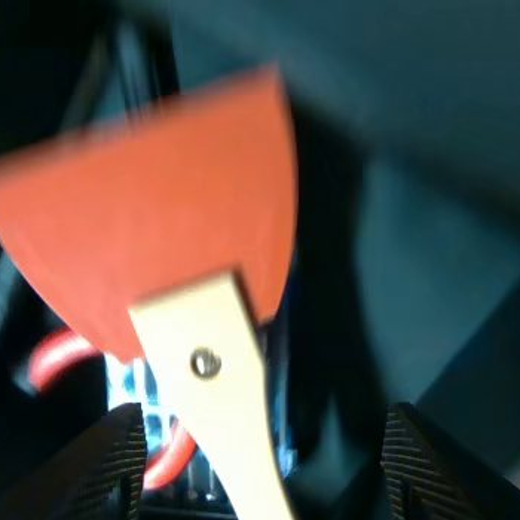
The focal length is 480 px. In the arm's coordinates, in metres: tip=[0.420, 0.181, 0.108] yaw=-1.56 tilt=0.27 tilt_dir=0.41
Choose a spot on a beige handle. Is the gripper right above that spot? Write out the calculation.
Beige handle: at (193, 320)
Where the gripper would land: (293, 298)
Offset right in the picture ≈ -0.027 m
Offset up in the picture ≈ 0.007 m (as if seen from straight overhead; perspective puts the point's pixel below the landing spot)
Picture right, in the arm's axes = (cos(yaw), sin(yaw)) = (cos(-1.56), sin(-1.56)) = (0.011, -1.000)
Picture up, in the arm's axes = (-sin(yaw), cos(yaw)) = (1.000, 0.011)
Move = offset right × picture right + offset up × picture up = -0.027 × (0.011, -1.000) + 0.007 × (1.000, 0.011) = (0.007, 0.027) m
Goal = tip + move = (0.420, 0.181) + (0.007, 0.027) = (0.427, 0.208) m
Distance to move = √(0.007² + 0.027²) = 0.028 m
Lined up (within 0.02 m)? 0.028 ≥ 0.02, so no
